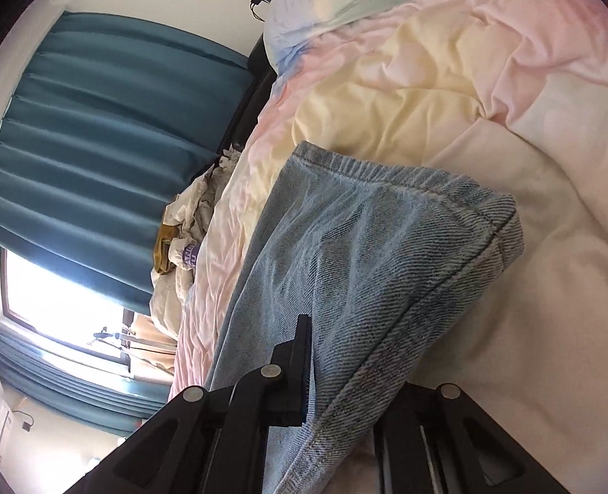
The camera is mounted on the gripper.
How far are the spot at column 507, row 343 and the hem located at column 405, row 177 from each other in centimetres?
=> ~10.1 cm
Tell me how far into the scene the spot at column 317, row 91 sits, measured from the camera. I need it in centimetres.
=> ~24.2 cm
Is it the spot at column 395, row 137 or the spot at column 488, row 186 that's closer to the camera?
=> the spot at column 488, row 186
